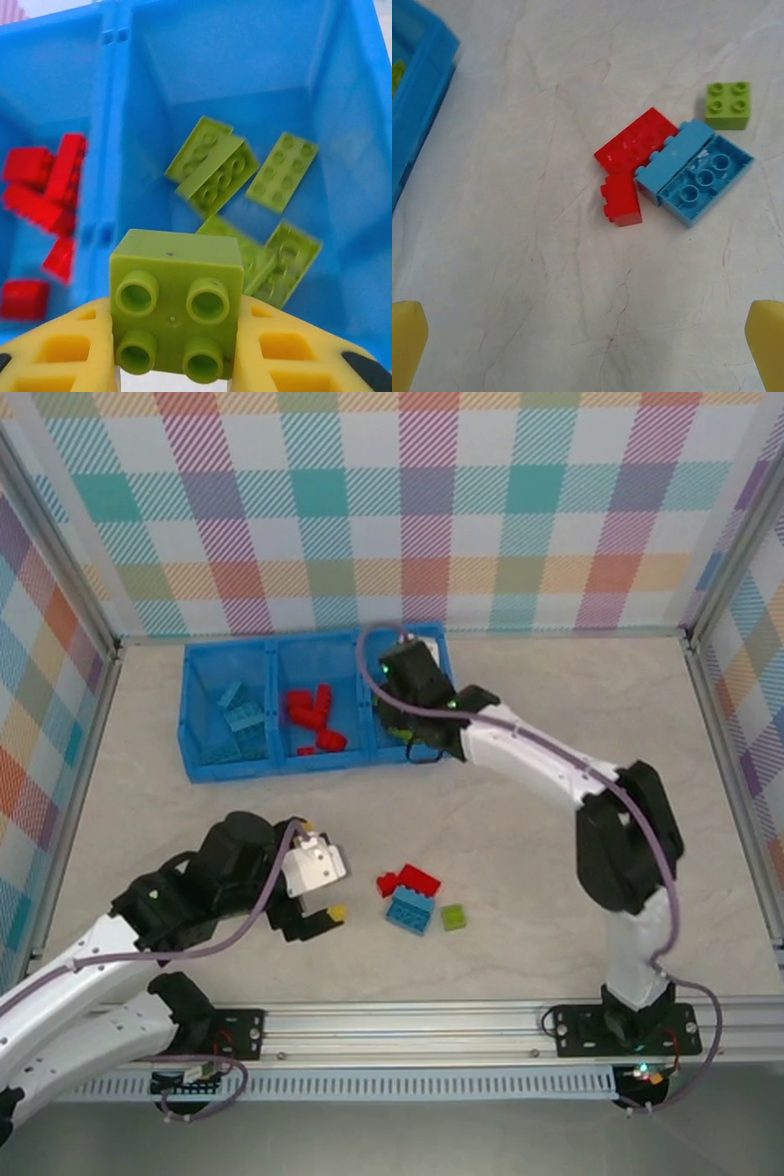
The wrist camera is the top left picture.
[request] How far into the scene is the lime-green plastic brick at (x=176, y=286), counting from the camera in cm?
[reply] Estimated at 7.1 centimetres.
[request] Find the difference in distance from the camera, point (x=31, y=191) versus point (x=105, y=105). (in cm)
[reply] It's 8.3 centimetres deeper.
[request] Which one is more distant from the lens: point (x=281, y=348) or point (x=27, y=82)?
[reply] It's point (x=27, y=82).
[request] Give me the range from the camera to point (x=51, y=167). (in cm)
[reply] It's roughly 28.6 centimetres from the lens.
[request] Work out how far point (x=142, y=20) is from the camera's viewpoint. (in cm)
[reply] Close to 22.5 centimetres.
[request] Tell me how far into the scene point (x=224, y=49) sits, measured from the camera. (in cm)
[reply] Estimated at 25.3 centimetres.
